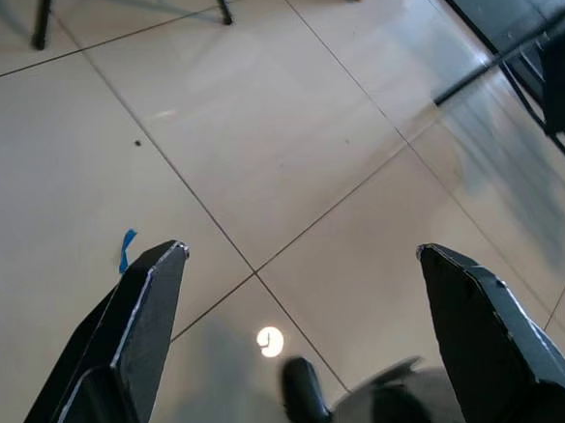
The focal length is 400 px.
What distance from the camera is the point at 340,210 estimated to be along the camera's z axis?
98.6 cm

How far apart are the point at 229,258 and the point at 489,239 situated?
0.775 m

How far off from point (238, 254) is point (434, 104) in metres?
0.904

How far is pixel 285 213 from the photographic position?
0.924 meters

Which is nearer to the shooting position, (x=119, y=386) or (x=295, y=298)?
(x=119, y=386)

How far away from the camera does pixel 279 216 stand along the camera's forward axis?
35.99 inches

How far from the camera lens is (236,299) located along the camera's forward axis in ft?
2.636

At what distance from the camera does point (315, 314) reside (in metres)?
0.854

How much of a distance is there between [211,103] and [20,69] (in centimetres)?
40.7

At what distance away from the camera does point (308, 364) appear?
0.790m

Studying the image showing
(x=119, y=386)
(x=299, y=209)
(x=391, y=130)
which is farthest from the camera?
(x=391, y=130)

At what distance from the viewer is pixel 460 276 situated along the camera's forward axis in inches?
3.56

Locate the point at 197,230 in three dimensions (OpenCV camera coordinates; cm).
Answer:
(-17.7, 3.9, 83.0)

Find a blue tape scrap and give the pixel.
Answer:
(126, 250)

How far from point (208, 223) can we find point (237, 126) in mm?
270

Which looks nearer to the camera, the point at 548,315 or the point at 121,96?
the point at 121,96

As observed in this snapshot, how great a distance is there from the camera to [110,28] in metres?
0.937

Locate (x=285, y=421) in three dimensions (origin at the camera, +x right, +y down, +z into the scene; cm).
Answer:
(0.6, 39.5, 75.0)
